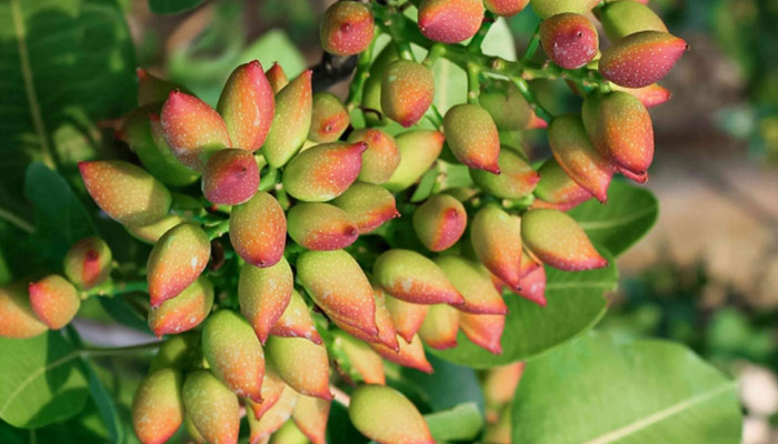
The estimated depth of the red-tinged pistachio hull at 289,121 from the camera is 27.9 cm.
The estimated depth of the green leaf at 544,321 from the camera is 34.9 cm.
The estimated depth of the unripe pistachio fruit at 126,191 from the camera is 28.1 cm.
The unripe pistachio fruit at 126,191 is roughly 1.3 cm across.
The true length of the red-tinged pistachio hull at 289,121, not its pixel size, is 2.2 cm.
